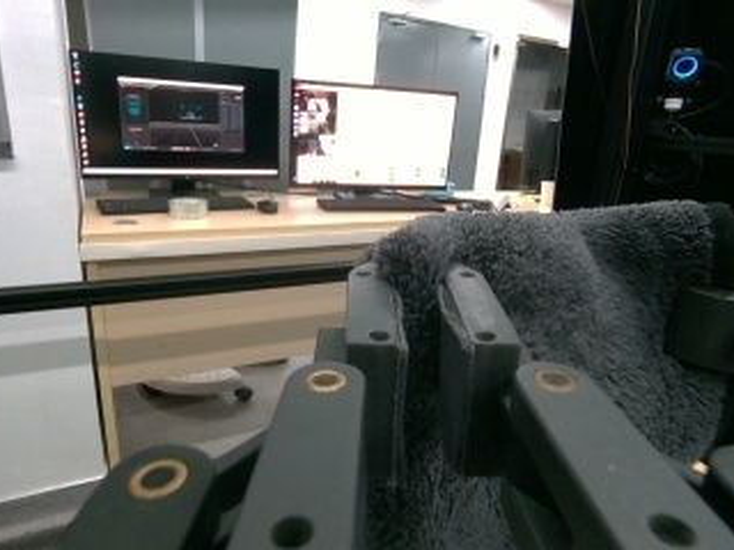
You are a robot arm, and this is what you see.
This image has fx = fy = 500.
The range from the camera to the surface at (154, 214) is 136 centimetres.
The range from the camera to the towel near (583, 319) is 14 centimetres.
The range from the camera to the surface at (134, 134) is 148 centimetres.
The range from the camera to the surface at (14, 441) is 118 centimetres.
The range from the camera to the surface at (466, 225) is 12 centimetres.
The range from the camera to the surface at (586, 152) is 143 centimetres.
